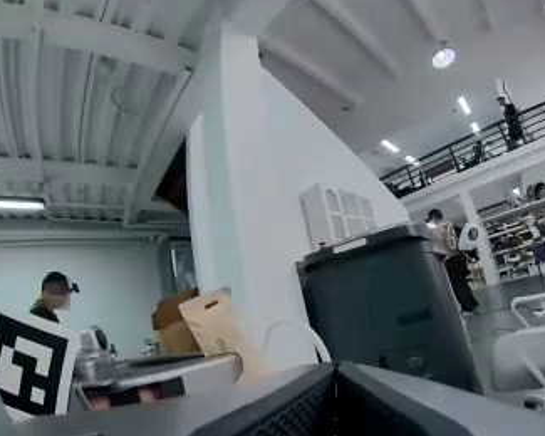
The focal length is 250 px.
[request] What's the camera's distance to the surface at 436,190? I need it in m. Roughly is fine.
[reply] around 4.9 m
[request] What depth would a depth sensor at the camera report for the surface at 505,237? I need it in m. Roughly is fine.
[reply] around 3.6 m
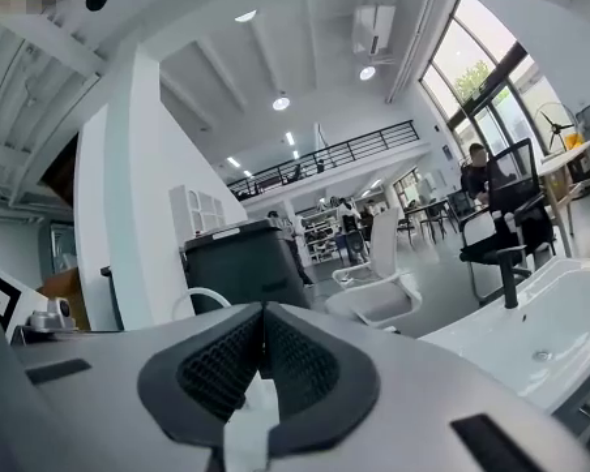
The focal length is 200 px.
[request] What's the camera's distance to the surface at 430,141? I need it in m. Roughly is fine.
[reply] around 4.9 m
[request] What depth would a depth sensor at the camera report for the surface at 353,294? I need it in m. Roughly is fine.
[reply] around 0.9 m
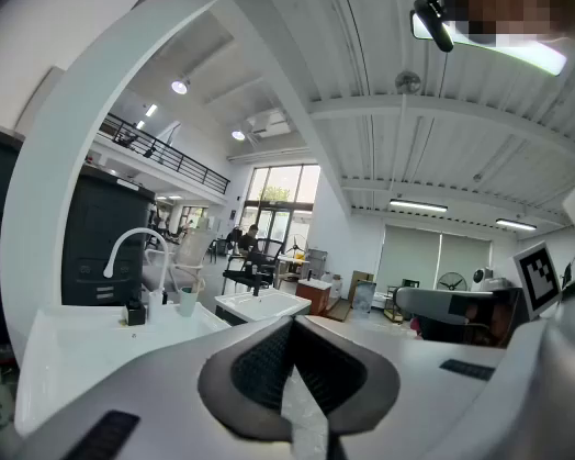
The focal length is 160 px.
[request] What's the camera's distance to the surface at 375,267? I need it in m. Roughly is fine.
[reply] around 4.2 m
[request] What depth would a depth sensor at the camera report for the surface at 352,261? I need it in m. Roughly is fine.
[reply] around 4.5 m
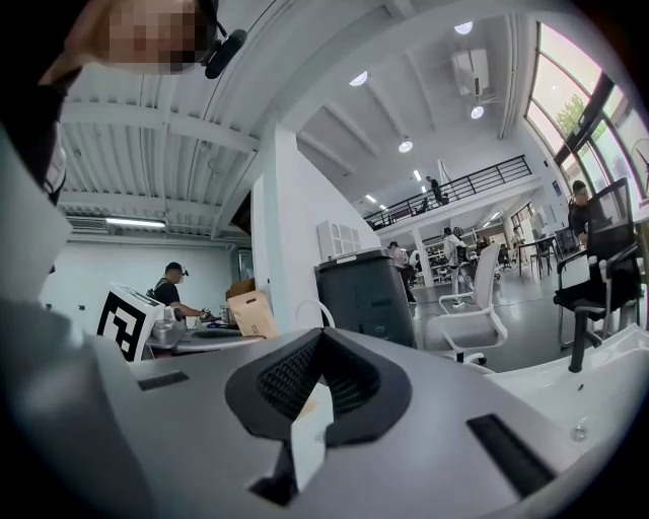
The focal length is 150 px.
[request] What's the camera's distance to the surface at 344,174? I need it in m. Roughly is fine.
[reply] around 6.5 m
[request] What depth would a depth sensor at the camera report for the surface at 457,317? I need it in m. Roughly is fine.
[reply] around 0.6 m
